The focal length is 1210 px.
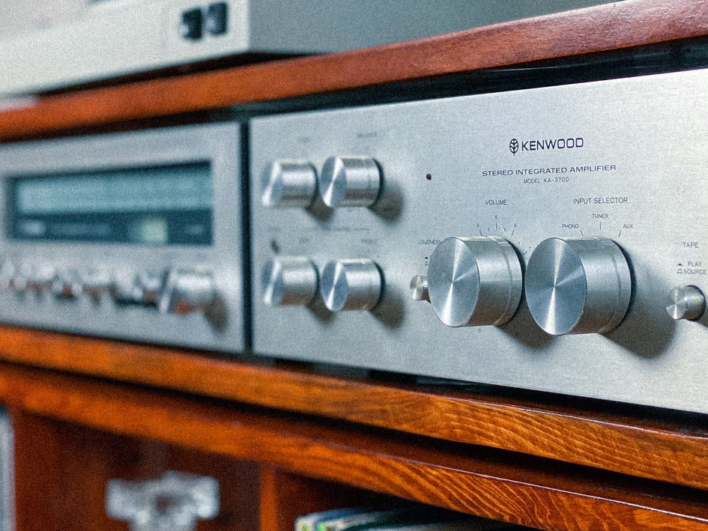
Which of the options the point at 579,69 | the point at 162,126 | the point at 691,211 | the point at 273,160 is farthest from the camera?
the point at 162,126

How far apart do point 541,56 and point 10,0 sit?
2002 mm

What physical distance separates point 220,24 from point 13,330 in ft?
1.38

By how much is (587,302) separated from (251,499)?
2.78ft

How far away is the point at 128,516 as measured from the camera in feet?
3.66

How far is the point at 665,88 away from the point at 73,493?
763mm

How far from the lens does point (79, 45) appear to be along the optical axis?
103 centimetres

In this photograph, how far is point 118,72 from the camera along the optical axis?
38.8 inches

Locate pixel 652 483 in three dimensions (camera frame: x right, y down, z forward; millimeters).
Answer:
(141, 103, 568)

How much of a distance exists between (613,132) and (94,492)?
2.40 ft

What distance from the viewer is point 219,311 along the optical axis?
0.87m

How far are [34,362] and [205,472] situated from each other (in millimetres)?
335

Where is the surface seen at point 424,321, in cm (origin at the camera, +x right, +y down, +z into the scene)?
(4, 3, 68)

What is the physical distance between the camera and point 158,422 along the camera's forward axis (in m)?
0.90

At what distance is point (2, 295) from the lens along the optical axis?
3.80ft

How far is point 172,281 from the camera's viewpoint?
2.85ft

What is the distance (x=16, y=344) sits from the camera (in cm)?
109

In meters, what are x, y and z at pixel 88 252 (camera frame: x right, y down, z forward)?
(-0.23, -0.01, 1.04)

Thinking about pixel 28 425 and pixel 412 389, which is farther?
pixel 28 425

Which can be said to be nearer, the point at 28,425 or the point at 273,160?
the point at 273,160

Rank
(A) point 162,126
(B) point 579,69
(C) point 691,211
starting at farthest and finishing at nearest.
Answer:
(A) point 162,126
(B) point 579,69
(C) point 691,211

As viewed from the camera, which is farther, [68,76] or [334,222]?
[68,76]

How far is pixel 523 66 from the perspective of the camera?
61 centimetres
